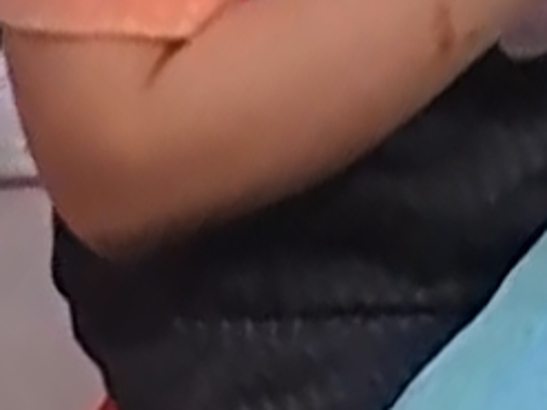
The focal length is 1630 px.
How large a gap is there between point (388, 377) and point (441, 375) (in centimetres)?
24.3

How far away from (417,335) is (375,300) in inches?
1.56

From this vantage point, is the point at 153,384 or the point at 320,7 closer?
the point at 320,7

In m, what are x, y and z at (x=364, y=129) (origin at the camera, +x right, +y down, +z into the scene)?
(0.042, -0.035, 0.766)

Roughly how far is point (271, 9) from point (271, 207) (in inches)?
3.99

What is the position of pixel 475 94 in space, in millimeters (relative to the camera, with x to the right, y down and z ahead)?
(93, -51, 760)

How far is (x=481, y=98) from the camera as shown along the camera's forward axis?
760 mm

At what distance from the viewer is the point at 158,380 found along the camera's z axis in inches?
32.45

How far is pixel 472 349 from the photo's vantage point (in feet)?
1.834

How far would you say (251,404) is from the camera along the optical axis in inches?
31.91

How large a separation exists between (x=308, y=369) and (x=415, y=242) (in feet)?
0.267

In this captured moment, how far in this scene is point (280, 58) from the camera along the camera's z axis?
76.7 centimetres

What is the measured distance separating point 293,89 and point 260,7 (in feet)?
0.140

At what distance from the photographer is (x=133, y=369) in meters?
0.835

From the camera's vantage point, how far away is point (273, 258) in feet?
2.692

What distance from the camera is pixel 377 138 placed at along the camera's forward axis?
30.57 inches

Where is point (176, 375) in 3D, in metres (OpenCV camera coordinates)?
(-0.049, 0.086, 0.818)

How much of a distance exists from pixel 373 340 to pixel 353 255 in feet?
0.158

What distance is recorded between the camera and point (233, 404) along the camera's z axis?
2.669 ft
